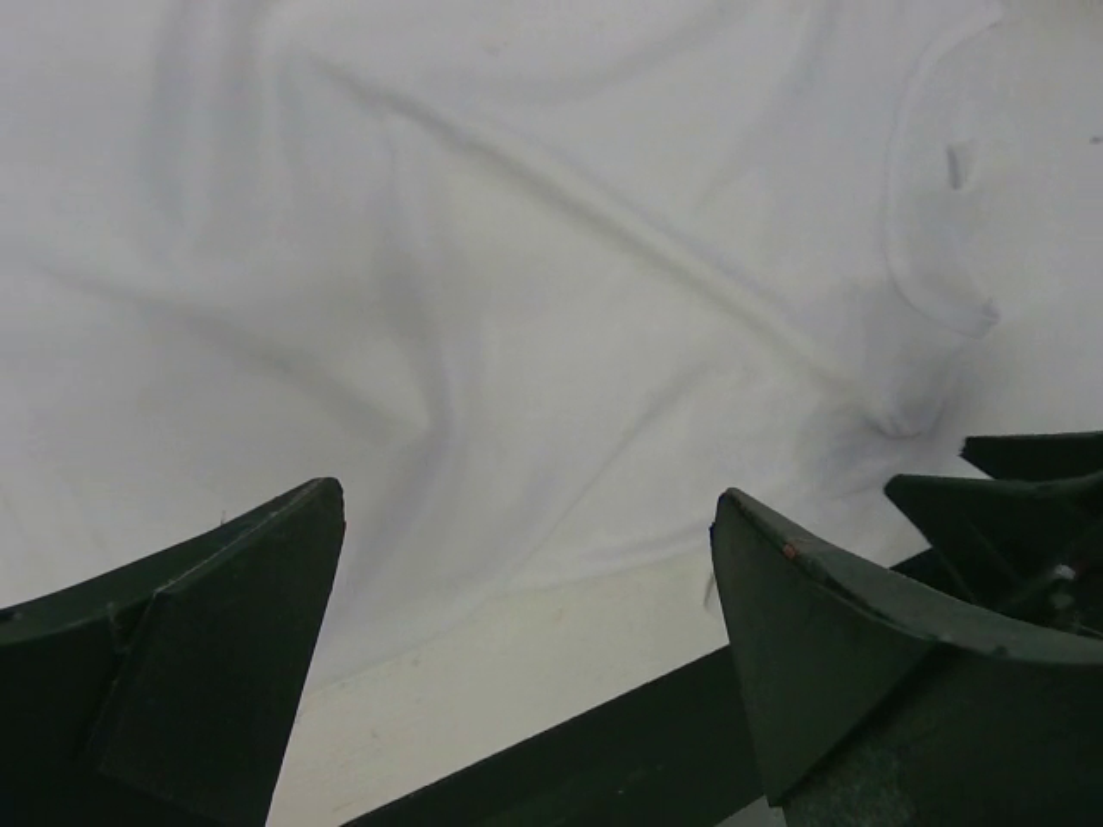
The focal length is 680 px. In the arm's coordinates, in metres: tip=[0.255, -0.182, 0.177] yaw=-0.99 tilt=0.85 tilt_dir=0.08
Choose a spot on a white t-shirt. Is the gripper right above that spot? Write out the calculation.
White t-shirt: at (542, 271)
Where the gripper would land: (359, 404)
Error right in the picture ≈ 0.086 m
Error up in the picture ≈ 0.058 m
Picture right, in the arm's axes = (cos(yaw), sin(yaw)) = (cos(-0.99), sin(-0.99)) = (0.549, -0.836)
Picture up, in the arm's axes = (-sin(yaw), cos(yaw)) = (0.836, 0.549)
Move = error right · picture right + error up · picture up = 0.086 · (0.549, -0.836) + 0.058 · (0.836, 0.549) = (0.096, -0.040) m
Goal = tip + move = (0.255, -0.182) + (0.096, -0.040) = (0.351, -0.222) m
Distance to move = √(0.096² + (-0.040)²) = 0.104 m
Lined up (within 0.02 m)? 0.104 ≥ 0.02, so no
